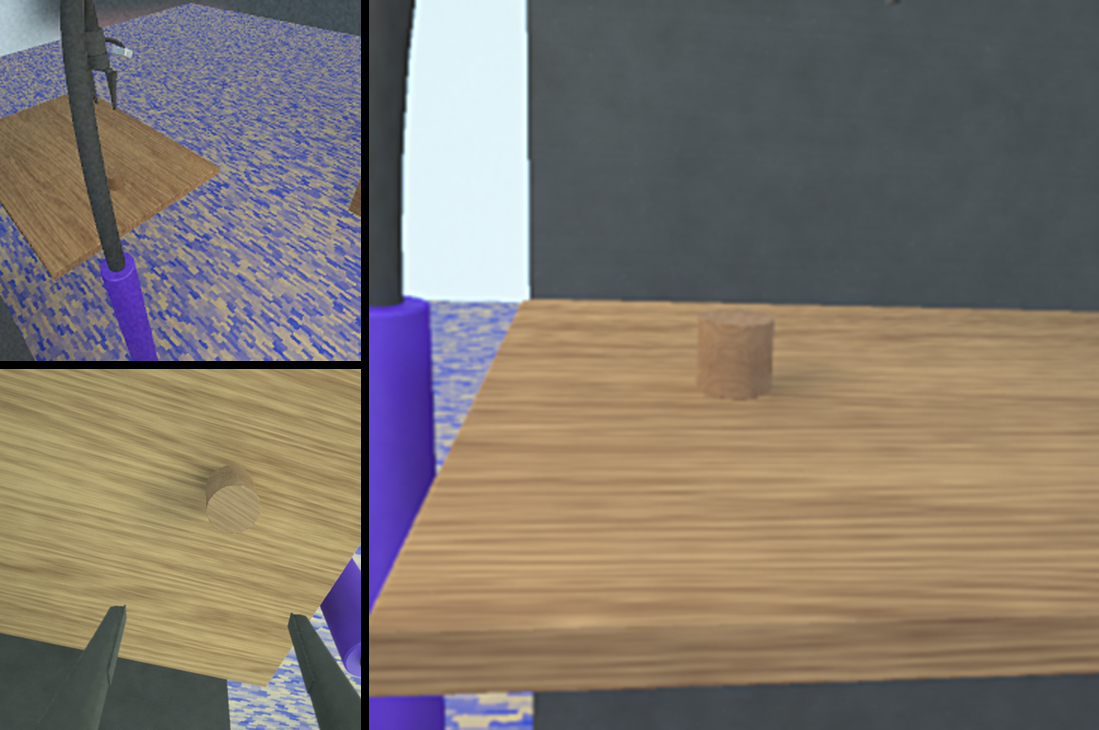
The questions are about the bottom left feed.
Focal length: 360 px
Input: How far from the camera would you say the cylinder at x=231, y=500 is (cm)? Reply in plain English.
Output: The cylinder at x=231, y=500 sits 34.8 centimetres from the camera.
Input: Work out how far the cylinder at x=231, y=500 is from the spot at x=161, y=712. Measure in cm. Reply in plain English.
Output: The cylinder at x=231, y=500 and the spot at x=161, y=712 are 53.1 centimetres apart.
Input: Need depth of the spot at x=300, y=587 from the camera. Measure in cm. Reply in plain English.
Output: The camera depth at the spot at x=300, y=587 is 47.3 centimetres.
